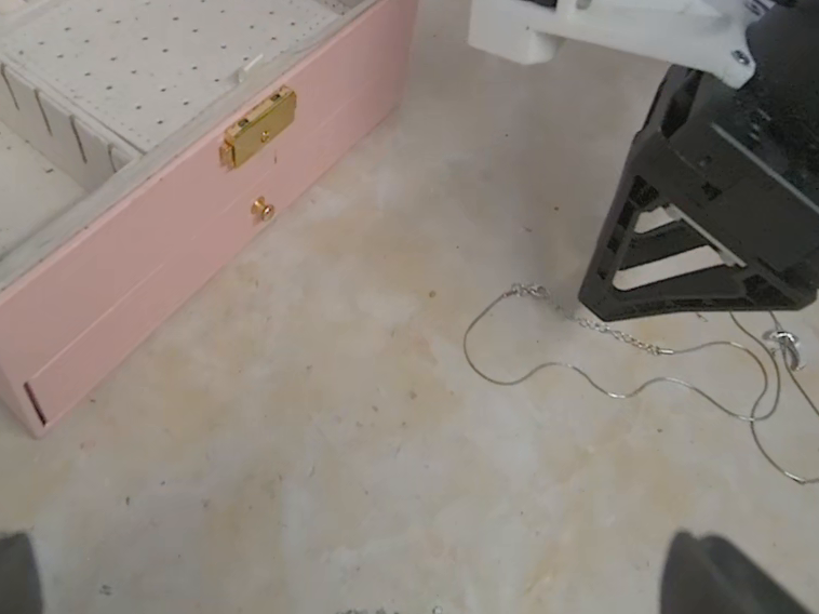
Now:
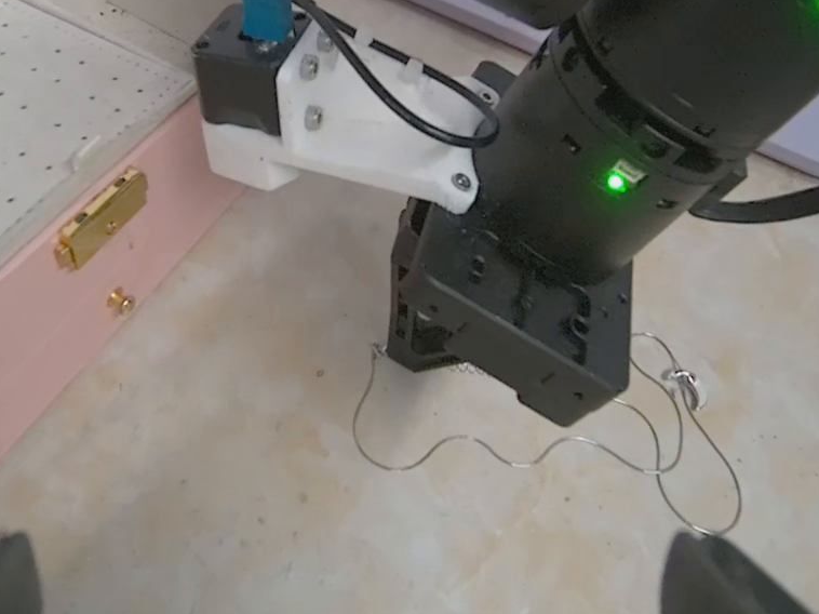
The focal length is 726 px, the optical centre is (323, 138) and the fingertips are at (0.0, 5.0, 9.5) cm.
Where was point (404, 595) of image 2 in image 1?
[501, 487]
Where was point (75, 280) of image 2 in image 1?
[231, 179]
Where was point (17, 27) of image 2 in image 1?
out of view
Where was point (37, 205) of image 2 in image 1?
[208, 108]
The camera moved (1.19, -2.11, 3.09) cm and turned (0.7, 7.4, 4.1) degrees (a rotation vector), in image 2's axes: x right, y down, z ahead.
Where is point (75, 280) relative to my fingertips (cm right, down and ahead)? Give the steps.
Match in image 1: (231, 179)
Lens distortion: small, but non-square pixels can throw off triangulation
Estimated depth ≈ 23.5 cm
Right of the camera ≈ -8.1 cm
Down from the camera ≈ 4.3 cm
From the fingertips = (right, down, depth) - fingertips = (-8.1, 4.3, 23.5) - (0.0, 5.0, 9.5) = (-8.1, -0.7, 14.0) cm
Between the fingers? no
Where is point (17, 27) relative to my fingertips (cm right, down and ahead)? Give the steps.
Match in image 1: out of view, so can't triangulate
Estimated depth ≈ 28.0 cm
Right of the camera ≈ -11.8 cm
Down from the camera ≈ -4.0 cm
From the fingertips = (right, down, depth) - fingertips = (-11.8, -4.0, 28.0) - (0.0, 5.0, 9.5) = (-11.8, -9.0, 18.5) cm
Between the fingers? no
